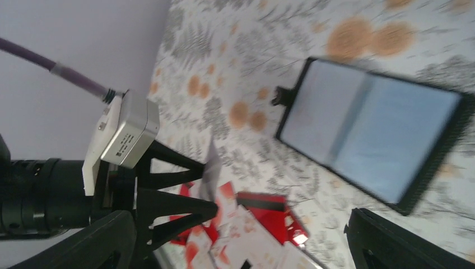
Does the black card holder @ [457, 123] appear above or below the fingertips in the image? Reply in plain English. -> In the image, the black card holder @ [457, 123] is above the fingertips.
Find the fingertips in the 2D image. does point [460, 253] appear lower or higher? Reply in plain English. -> In the 2D image, point [460, 253] appears lower than the fingertips.
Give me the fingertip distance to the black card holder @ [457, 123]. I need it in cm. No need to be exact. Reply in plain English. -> Straight-line range from the fingertips to the black card holder @ [457, 123]: 18 cm.
